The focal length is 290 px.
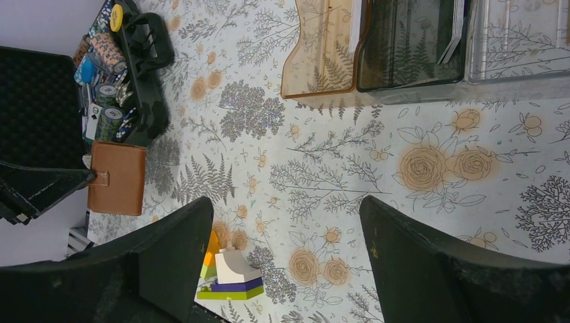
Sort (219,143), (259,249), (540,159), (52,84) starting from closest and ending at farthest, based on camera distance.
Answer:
(540,159)
(259,249)
(219,143)
(52,84)

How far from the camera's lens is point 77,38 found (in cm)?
72.4

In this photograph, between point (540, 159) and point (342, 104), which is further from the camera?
point (342, 104)

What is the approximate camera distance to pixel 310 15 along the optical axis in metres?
0.360

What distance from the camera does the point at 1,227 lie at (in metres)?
0.649

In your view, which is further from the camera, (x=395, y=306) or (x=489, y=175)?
(x=489, y=175)

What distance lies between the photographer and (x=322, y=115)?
0.339 m

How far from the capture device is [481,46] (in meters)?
0.249

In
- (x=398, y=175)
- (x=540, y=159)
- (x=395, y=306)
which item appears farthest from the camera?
(x=398, y=175)

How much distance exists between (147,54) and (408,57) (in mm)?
468

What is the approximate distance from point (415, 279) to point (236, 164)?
1.145 ft

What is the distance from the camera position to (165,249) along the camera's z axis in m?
0.092

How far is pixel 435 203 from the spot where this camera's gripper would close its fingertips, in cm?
17.8

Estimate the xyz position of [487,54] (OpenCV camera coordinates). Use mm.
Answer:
(172, -95, 248)

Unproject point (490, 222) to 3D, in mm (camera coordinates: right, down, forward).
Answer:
(168, 48, 239)

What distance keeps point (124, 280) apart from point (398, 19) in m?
0.322

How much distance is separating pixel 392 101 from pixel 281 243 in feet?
0.684

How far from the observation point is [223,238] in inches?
16.60

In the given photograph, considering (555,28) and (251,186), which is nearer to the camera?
(555,28)

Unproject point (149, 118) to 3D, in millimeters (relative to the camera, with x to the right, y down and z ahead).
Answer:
(-232, -79, 486)

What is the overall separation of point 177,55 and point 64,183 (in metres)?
0.279

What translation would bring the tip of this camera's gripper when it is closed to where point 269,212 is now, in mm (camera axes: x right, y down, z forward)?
(-23, 43, 226)

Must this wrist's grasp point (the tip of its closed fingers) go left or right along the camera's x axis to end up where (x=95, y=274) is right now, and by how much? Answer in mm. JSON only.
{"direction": "left", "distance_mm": 39}

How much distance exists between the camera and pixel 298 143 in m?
0.357

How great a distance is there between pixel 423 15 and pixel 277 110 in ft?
0.629

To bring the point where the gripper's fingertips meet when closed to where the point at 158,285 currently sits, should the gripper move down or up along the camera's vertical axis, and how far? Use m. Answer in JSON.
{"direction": "down", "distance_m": 0.018}

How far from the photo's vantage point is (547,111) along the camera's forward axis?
0.730 ft
